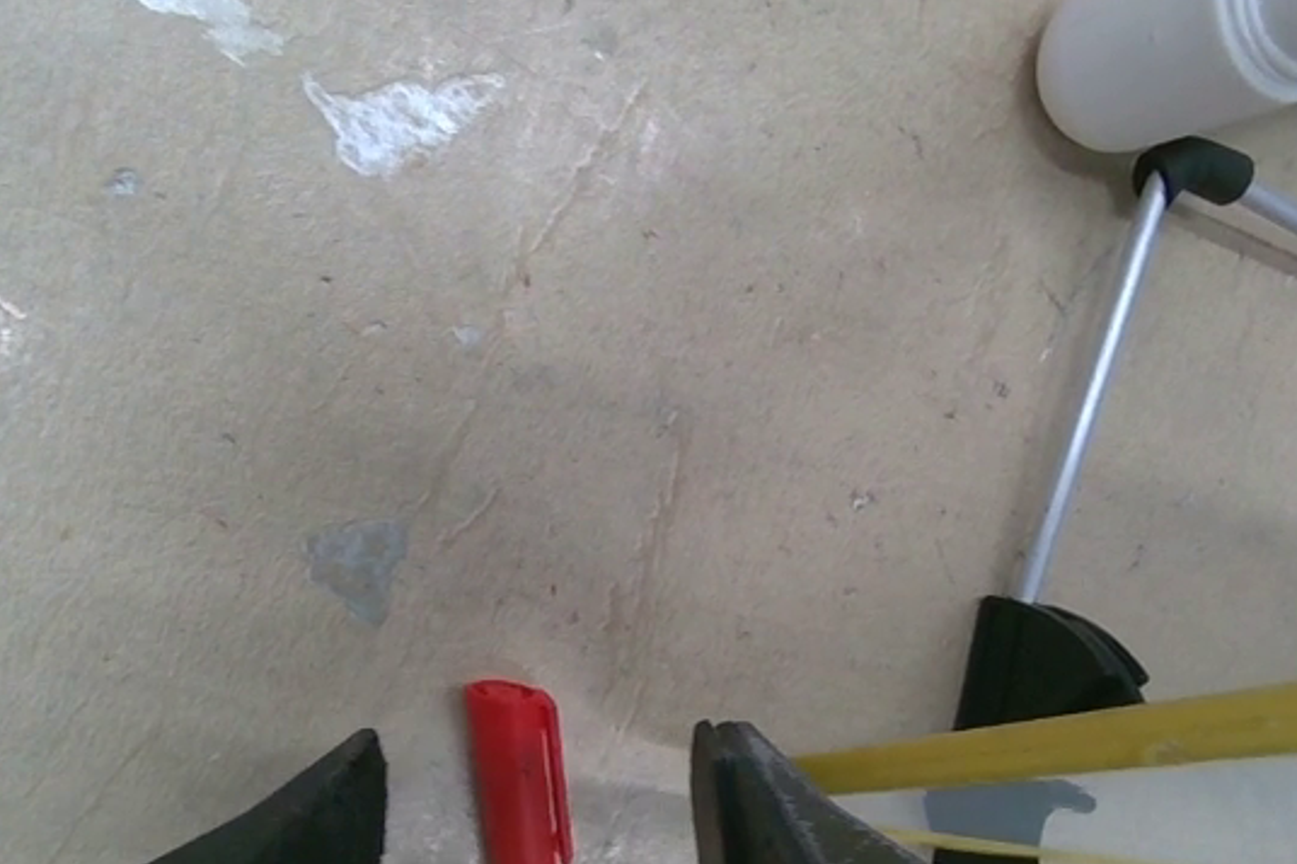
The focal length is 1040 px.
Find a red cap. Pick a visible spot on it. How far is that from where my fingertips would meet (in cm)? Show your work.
Where the fingertips would meet: at (557, 739), depth ~ 14.8 cm
Red cap: at (516, 727), depth ~ 17.7 cm
Ahead = object depth - fingertip depth = 17.7 - 14.8 = 2.9 cm
Right of the fingertips ~ -0.9 cm
Down from the fingertips ~ 0.3 cm
Total distance = sqrt(ahead**2 + right**2 + down**2) = sqrt(2.9**2 + (-0.9)**2 + 0.3**2) = 3.1 cm
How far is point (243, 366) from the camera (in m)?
0.160
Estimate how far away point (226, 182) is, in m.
0.155
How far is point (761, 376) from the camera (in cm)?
19.4
